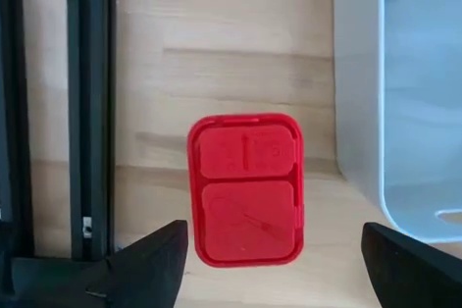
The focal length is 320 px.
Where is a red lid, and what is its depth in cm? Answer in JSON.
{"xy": [244, 147], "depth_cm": 13.1}
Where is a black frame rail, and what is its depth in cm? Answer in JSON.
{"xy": [98, 55], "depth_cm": 18.0}
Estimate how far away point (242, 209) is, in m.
0.136
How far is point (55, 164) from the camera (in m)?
0.209
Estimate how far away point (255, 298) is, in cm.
23.2
